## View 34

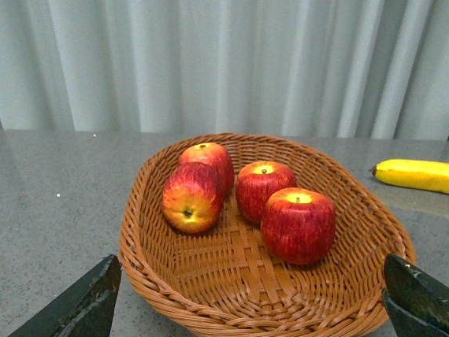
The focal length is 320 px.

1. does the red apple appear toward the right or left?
Right
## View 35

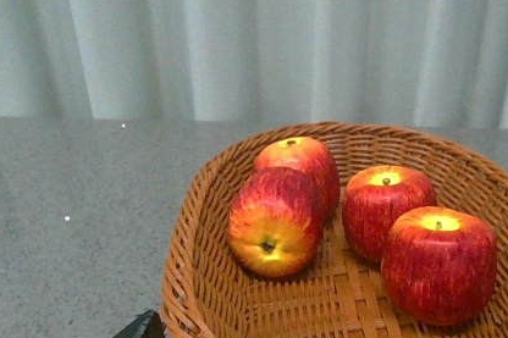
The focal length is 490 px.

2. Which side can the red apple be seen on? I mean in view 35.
Right
